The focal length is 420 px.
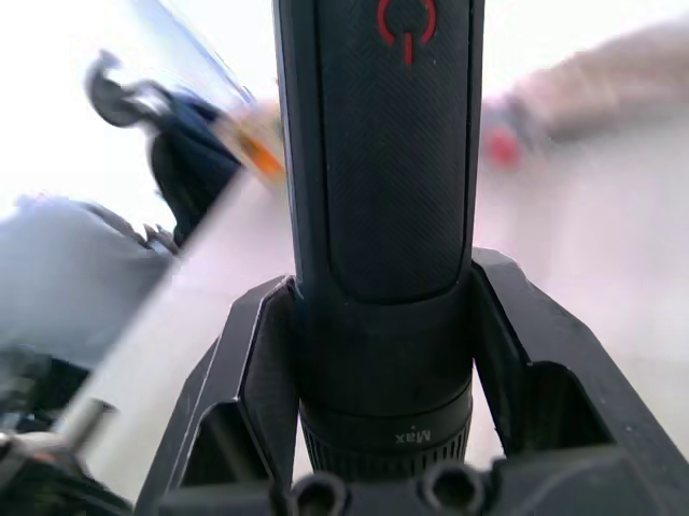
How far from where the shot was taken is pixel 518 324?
0.210 feet

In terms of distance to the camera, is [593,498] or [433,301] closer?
[593,498]

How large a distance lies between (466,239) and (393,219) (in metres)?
0.016

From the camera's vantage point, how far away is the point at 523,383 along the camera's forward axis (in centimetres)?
6.0

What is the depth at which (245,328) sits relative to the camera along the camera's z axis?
70 millimetres

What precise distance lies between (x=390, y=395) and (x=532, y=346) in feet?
0.097

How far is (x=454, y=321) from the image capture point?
3.08 inches

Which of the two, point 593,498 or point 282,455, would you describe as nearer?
point 593,498

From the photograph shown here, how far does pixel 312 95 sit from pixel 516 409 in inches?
2.20

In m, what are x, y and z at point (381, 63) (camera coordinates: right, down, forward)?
(0.005, -0.028, 0.060)

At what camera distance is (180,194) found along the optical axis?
3.120 ft

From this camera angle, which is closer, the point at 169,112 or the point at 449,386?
the point at 449,386

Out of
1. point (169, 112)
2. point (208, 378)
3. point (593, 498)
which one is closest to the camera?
point (593, 498)

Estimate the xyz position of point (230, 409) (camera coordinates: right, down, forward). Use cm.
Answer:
(-1.6, 2.2, 5.9)

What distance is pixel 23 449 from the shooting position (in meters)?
0.240

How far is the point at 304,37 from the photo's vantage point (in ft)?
0.197

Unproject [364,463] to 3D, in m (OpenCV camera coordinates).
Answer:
(0.004, 0.041, 0.083)

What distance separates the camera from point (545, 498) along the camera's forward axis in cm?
4.4

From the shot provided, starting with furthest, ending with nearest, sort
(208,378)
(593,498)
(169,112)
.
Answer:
(169,112), (208,378), (593,498)

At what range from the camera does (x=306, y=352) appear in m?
0.082

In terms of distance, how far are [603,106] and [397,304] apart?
1.451ft

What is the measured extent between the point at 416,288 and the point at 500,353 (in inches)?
0.67

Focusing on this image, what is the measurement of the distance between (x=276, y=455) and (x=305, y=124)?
0.171 ft
